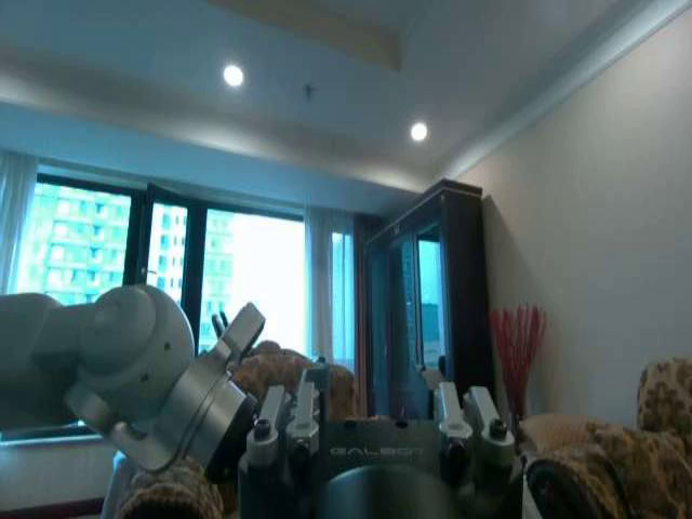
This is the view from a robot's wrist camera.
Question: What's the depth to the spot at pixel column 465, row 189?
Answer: Approx. 114.1 inches.

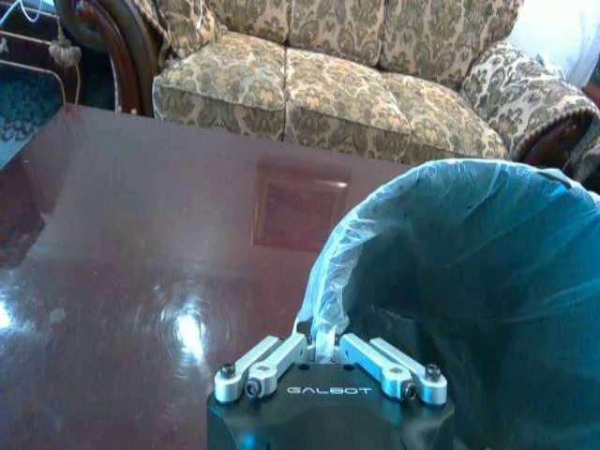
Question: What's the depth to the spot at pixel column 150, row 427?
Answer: Approx. 14.4 inches.

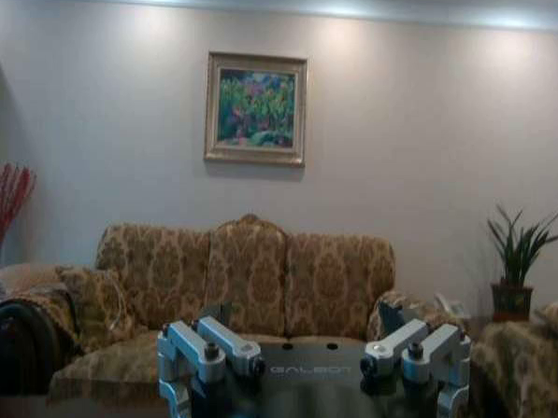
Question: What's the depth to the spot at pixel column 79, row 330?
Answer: Approx. 59.3 inches.

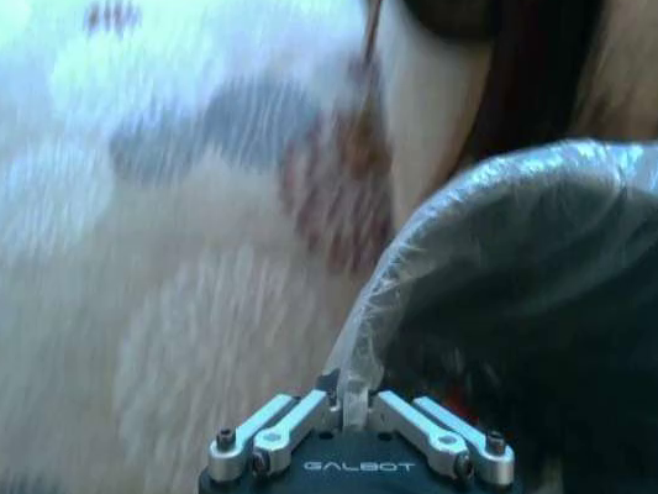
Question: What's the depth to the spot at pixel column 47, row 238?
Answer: Approx. 30.3 inches.

